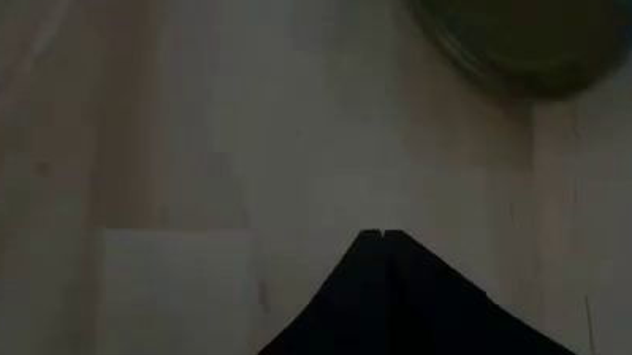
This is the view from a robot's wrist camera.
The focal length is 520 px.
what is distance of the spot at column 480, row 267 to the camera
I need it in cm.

about 15.6 cm

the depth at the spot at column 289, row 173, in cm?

about 15.8 cm

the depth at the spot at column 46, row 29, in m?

about 0.163 m

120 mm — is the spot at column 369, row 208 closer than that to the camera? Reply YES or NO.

NO

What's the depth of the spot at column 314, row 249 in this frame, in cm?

about 15.4 cm

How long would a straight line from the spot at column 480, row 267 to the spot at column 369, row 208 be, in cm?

about 3.8 cm

